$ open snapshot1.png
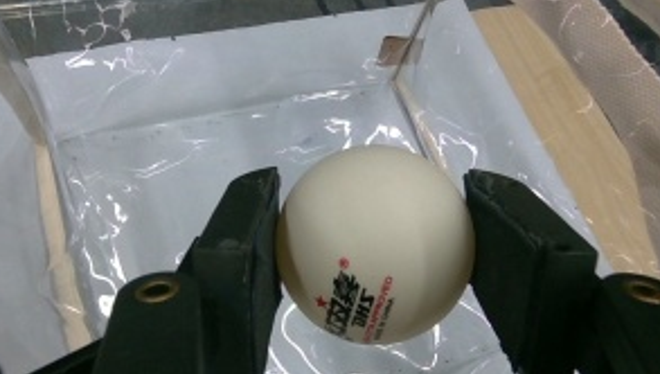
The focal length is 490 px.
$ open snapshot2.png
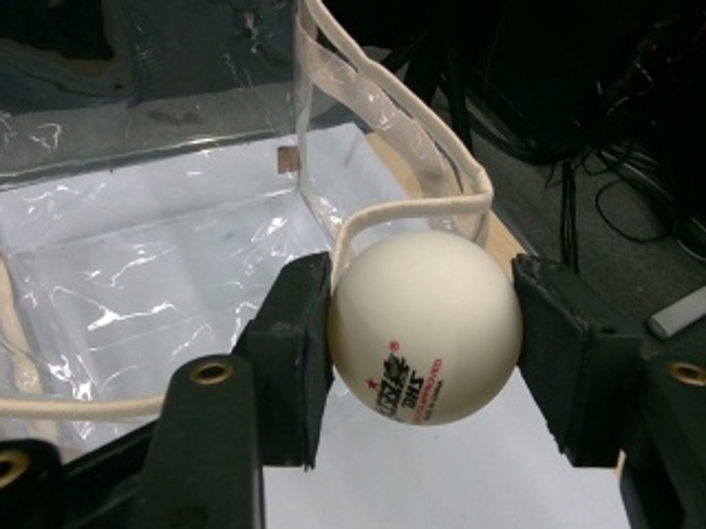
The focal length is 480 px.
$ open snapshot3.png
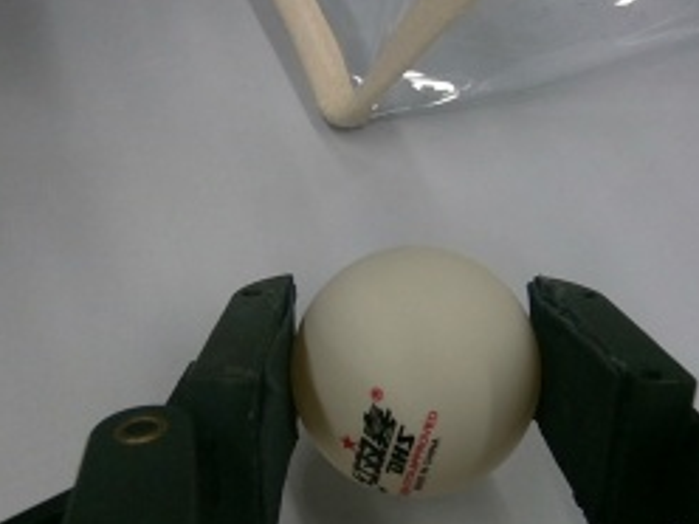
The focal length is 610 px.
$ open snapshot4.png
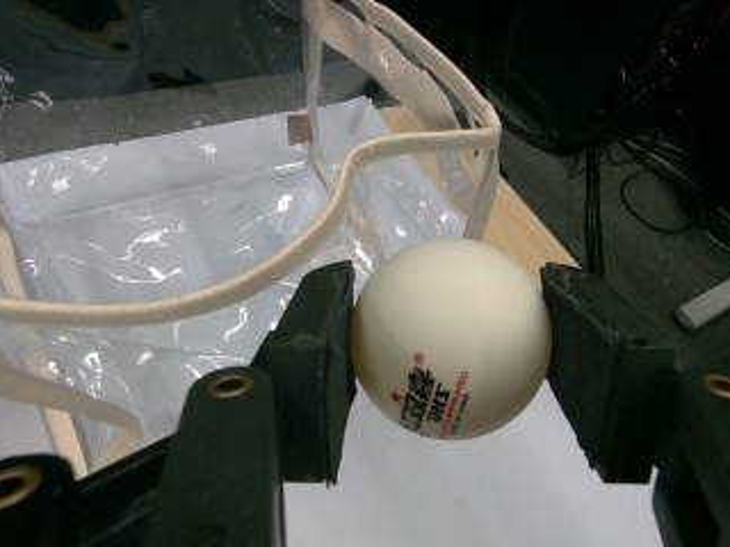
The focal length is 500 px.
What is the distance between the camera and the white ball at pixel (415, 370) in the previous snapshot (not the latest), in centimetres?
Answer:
6.8 cm
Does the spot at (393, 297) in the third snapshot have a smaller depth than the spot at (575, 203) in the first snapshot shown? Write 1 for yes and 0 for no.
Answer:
1
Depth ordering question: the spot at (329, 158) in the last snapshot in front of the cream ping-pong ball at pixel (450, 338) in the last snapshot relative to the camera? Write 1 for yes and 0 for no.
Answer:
0
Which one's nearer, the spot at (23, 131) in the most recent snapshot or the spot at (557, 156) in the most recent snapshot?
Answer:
The spot at (23, 131) in the most recent snapshot
